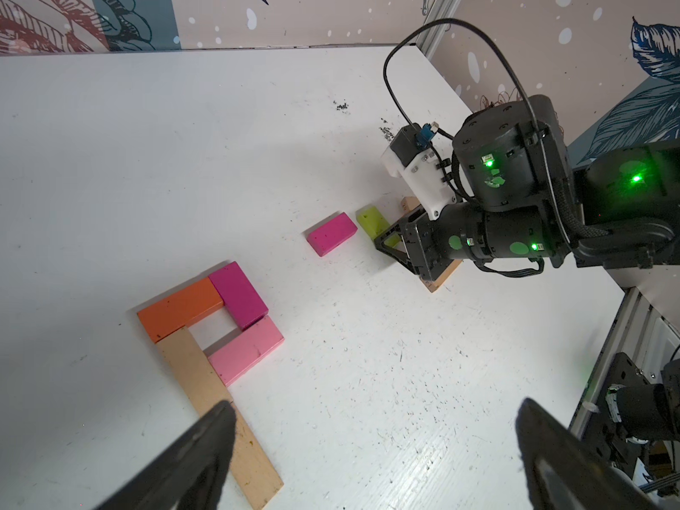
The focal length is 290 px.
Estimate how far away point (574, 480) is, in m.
0.069
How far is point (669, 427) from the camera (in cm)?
35.6
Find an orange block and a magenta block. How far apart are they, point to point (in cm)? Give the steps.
Orange block: pixel (180, 309), depth: about 25.6 cm
Magenta block: pixel (238, 295), depth: about 28.0 cm
Difference across the image: about 4.1 cm
Depth difference = 28.0 - 25.6 = 2.4 cm
Total distance = sqrt(difference across the image^2 + depth difference^2) = sqrt(4.1^2 + 2.4^2) = 4.8 cm
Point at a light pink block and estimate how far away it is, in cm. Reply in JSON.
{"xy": [246, 351], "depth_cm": 26.1}
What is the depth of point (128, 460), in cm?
21.3
